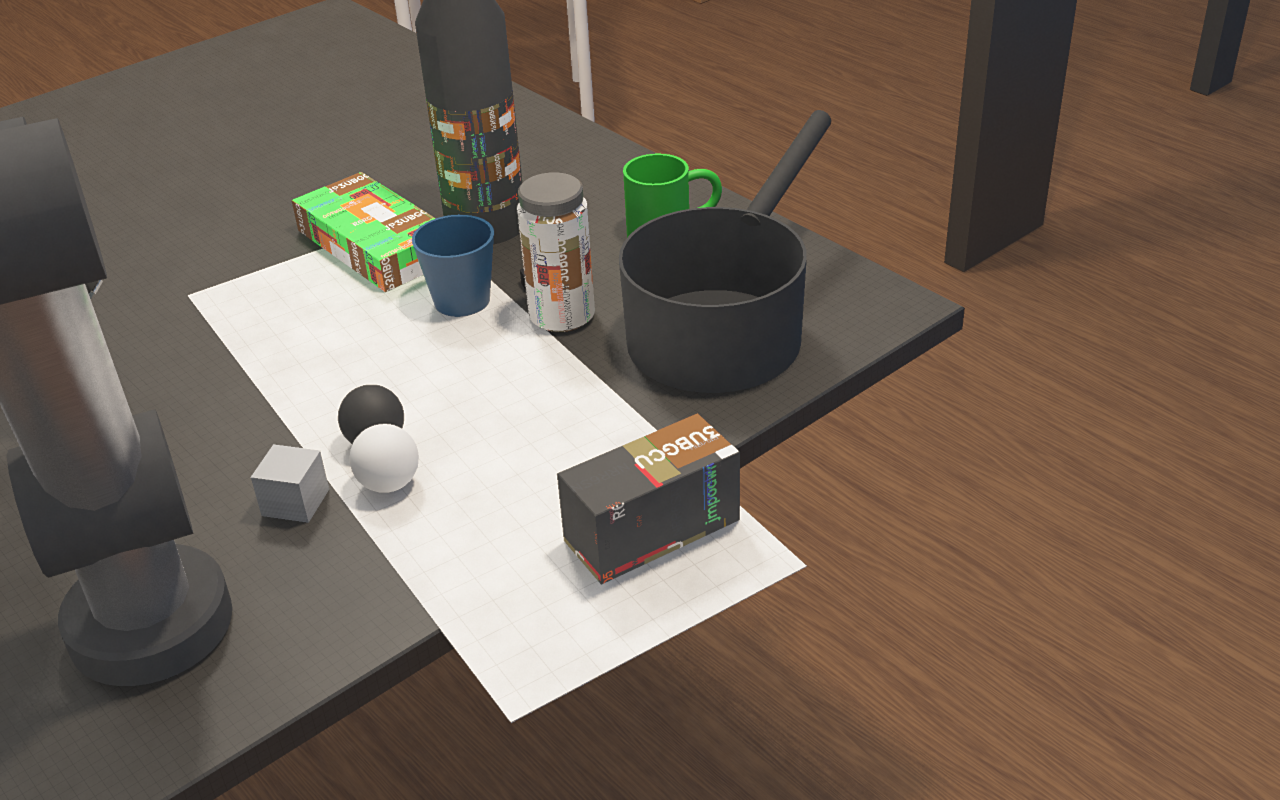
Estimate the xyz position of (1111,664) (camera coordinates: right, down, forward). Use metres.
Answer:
(0.662, 0.371, 1.982)

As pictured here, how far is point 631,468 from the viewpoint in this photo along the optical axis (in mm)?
1080

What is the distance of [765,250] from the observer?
134.7 cm

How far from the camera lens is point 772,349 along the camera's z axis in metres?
1.262

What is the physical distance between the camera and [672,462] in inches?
42.65

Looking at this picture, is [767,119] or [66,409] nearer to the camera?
[66,409]

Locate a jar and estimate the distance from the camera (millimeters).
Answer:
(556, 251), 1294 millimeters

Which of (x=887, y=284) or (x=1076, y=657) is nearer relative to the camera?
(x=887, y=284)

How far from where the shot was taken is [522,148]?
1.660 m

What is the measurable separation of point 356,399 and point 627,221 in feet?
1.320

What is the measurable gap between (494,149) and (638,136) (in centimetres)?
192.1

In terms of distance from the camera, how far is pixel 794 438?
2406 millimetres

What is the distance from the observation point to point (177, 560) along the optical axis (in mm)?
1031

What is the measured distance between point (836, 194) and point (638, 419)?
191.7 cm

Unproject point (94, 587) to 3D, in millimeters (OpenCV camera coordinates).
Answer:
(-386, 133, 998)

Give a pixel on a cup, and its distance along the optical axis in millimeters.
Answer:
[456, 274], 1344 millimeters

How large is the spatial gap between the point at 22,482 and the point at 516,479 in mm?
396

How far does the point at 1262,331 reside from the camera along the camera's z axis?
259.1 centimetres

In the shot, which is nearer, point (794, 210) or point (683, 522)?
point (683, 522)
